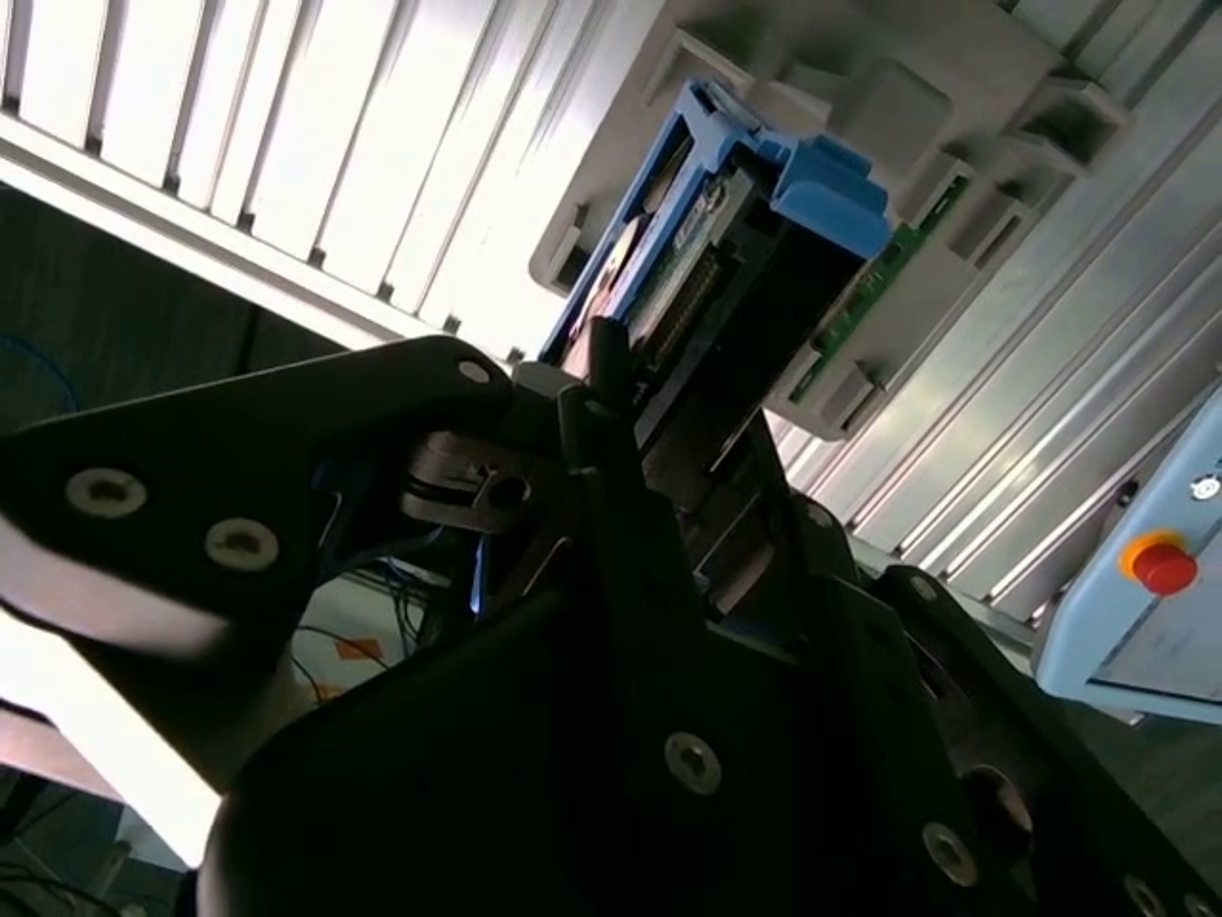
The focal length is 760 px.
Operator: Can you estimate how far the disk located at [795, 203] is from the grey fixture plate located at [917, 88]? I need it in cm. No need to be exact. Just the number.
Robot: 14
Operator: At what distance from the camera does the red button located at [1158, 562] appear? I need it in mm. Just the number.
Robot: 423
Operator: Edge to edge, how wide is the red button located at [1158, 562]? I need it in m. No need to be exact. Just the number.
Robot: 0.03
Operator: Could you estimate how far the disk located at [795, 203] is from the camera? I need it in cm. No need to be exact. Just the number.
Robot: 12
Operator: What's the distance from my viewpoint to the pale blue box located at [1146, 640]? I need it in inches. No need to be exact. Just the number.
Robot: 19
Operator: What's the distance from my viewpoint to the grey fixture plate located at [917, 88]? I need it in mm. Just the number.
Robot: 226
